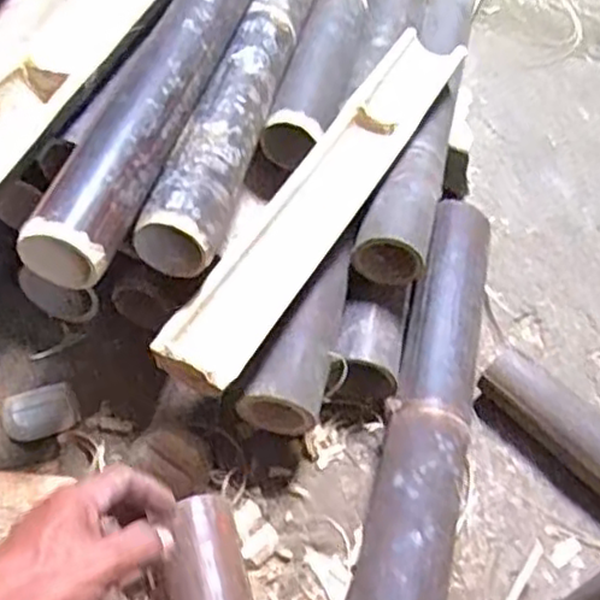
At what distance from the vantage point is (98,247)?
498 millimetres

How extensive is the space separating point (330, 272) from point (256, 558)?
0.234 metres

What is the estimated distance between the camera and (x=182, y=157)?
1.924 ft

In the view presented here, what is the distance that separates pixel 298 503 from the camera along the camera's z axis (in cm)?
62.1

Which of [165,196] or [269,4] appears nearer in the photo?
[165,196]

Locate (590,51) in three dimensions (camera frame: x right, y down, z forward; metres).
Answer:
(0.406, -0.347, 1.064)

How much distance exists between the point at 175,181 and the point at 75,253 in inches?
4.00

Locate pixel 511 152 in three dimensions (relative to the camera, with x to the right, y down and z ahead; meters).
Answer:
(0.258, -0.181, 0.934)

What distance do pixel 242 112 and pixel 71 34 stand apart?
0.189 metres

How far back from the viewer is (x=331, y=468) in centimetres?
64.4

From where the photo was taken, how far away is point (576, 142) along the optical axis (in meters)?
0.954

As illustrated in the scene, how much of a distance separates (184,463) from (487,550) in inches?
9.81

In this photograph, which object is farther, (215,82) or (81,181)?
(215,82)

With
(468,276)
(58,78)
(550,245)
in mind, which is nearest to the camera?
(58,78)

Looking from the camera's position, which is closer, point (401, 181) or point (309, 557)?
point (309, 557)

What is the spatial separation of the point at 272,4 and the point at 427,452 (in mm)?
450

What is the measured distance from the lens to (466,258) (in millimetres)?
728

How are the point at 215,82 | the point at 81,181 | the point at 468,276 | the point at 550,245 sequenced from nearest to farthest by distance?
1. the point at 81,181
2. the point at 215,82
3. the point at 468,276
4. the point at 550,245

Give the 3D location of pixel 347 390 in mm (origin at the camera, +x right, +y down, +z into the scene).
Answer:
(42, 81, 690)

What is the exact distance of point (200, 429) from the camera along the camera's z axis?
2.076 ft

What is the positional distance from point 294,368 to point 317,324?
0.140ft

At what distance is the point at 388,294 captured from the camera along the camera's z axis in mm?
698

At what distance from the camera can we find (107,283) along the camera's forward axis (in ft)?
2.215
